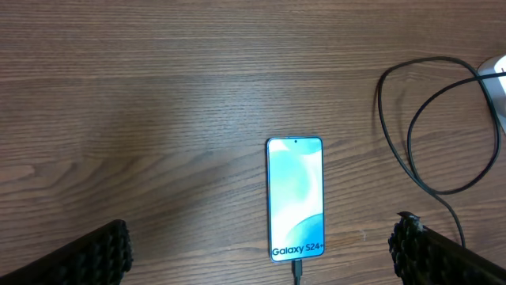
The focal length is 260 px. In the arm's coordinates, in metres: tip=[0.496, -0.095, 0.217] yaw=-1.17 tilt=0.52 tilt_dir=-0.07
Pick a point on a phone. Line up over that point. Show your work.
Phone: at (294, 153)
Going straight down, the gripper lands at: (205, 171)
Error right in the image ≈ 0.110 m
Error up in the image ≈ 0.023 m
Image right, in the arm's axes = (cos(yaw), sin(yaw)) = (cos(-1.17), sin(-1.17)) = (0.390, -0.921)
Image up, in the arm's axes = (-sin(yaw), cos(yaw)) = (0.921, 0.390)
Move = error right × image right + error up × image up = 0.110 × (0.390, -0.921) + 0.023 × (0.921, 0.390) = (0.064, -0.092) m
Target = tip + move = (0.496, -0.095) + (0.064, -0.092) = (0.560, -0.187) m
Distance to move = √(0.064² + (-0.092)²) = 0.112 m
Lined up before moving (within 0.02 m)? 0.112 ≥ 0.02, so no
